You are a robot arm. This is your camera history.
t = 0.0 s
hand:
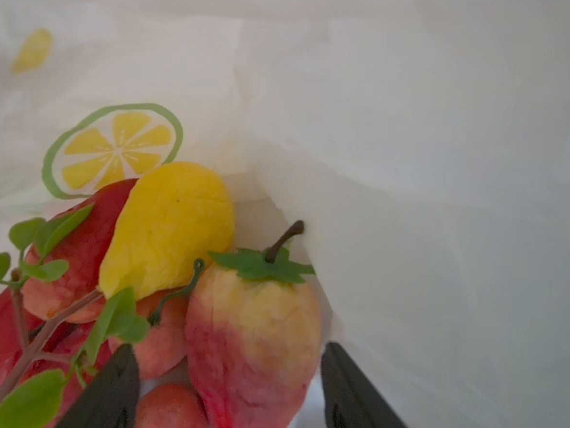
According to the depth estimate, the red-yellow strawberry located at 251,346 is 11.5 centimeters from the camera.
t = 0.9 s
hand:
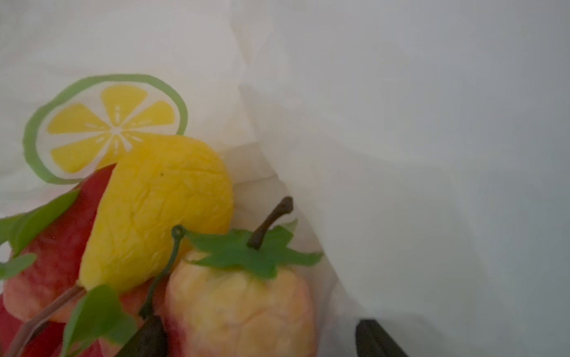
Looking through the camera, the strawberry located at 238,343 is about 7.6 centimeters away.
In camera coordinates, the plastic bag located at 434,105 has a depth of 12.0 centimeters.
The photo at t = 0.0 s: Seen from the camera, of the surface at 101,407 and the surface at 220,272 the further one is the surface at 220,272.
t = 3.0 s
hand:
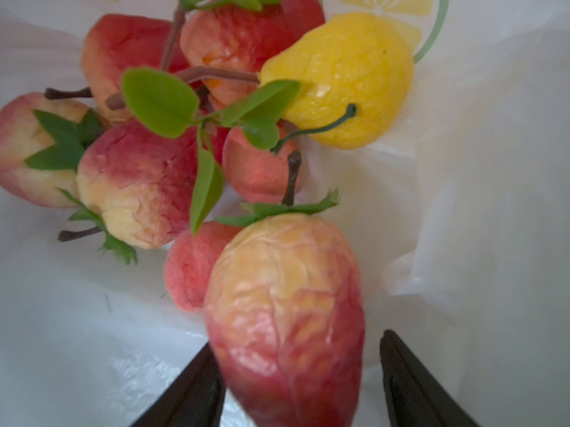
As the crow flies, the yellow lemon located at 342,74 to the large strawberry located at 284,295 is 8.1 centimeters.
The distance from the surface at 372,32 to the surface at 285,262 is 9.3 centimeters.
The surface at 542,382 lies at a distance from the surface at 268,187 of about 14.5 centimeters.
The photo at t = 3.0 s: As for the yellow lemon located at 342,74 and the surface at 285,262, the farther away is the yellow lemon located at 342,74.
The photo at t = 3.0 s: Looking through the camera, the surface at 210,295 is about 8.1 centimeters away.
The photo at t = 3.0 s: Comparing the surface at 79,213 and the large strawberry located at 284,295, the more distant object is the surface at 79,213.
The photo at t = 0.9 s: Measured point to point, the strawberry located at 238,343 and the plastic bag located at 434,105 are 11.2 centimeters apart.
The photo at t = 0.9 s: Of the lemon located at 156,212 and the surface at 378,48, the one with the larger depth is the surface at 378,48.
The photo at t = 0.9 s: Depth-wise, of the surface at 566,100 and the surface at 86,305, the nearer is the surface at 86,305.
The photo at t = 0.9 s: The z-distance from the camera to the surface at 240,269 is 8.4 centimeters.
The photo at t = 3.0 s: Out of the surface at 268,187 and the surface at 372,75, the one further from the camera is the surface at 268,187.
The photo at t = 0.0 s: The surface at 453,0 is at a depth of 18.3 centimeters.
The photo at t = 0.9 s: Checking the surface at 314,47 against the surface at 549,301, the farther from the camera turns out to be the surface at 314,47.
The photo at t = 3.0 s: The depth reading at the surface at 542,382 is 9.7 centimeters.
